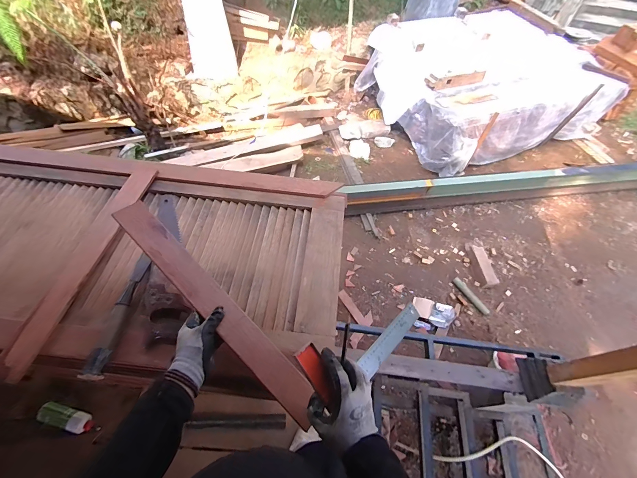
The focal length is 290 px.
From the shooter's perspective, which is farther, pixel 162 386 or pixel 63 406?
pixel 63 406

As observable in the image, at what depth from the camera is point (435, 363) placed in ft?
4.576

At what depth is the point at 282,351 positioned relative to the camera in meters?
0.590

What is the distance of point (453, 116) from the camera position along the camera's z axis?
241.6 cm

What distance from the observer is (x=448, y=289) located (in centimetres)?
227.8

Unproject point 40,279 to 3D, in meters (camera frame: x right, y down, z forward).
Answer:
(-0.691, 0.101, 0.712)

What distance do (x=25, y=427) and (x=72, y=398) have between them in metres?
0.162

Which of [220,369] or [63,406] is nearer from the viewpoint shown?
[220,369]

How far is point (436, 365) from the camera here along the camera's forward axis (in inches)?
54.45

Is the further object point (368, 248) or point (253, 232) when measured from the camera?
point (368, 248)

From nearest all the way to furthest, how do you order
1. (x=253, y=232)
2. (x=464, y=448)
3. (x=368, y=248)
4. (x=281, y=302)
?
(x=281, y=302) → (x=253, y=232) → (x=464, y=448) → (x=368, y=248)

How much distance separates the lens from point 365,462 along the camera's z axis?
39.2 centimetres

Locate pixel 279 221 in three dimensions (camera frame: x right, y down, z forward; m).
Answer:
(-0.118, -0.054, 0.861)

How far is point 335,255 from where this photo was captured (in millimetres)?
791

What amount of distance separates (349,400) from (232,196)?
2.227 feet

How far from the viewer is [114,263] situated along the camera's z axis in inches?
29.46

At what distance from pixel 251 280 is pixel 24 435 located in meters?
1.181

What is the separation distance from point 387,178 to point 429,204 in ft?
1.628

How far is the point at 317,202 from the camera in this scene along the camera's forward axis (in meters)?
0.890

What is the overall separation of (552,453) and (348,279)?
160.9 centimetres

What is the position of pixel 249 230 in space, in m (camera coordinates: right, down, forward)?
(-0.201, -0.025, 0.835)

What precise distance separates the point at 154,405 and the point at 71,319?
401 mm

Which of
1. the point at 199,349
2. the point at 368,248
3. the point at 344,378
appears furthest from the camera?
the point at 368,248
